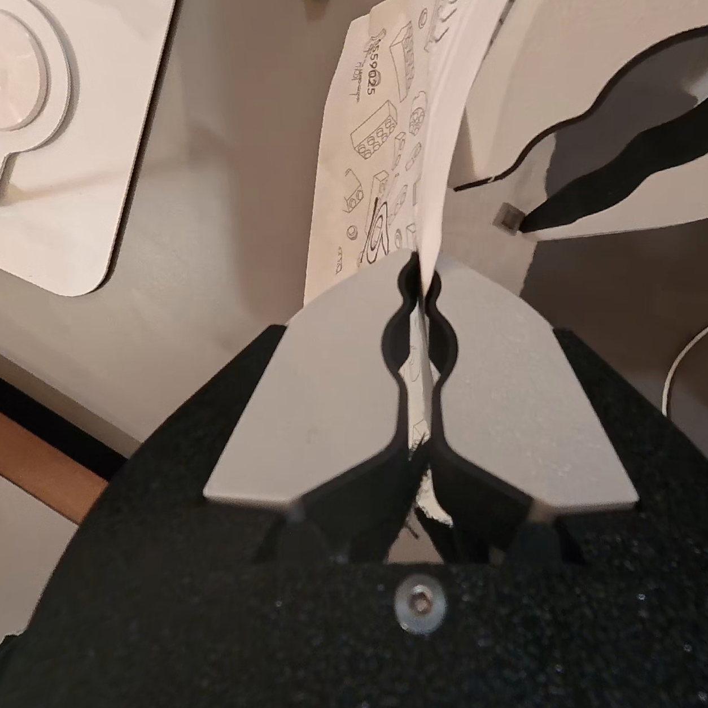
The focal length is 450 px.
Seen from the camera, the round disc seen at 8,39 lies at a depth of 9.8 inches.
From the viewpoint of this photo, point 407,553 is 12.3 inches away.
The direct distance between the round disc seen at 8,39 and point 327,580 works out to 12.9 inches.
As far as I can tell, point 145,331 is 12.0 inches from the camera.
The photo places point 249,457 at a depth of 3.0 inches.
